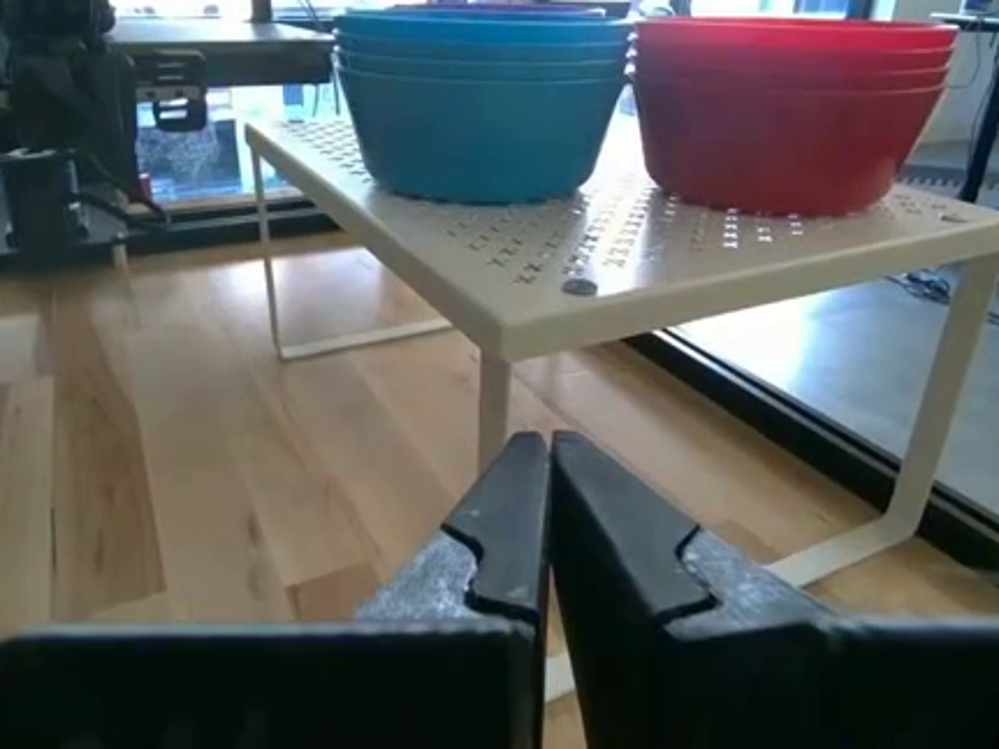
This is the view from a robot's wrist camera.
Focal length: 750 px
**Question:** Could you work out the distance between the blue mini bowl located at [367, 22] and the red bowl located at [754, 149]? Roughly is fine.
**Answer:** About 15 cm

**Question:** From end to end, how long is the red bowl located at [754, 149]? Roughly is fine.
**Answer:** About 10 cm

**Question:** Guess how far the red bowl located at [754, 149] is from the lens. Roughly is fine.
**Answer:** About 27 cm

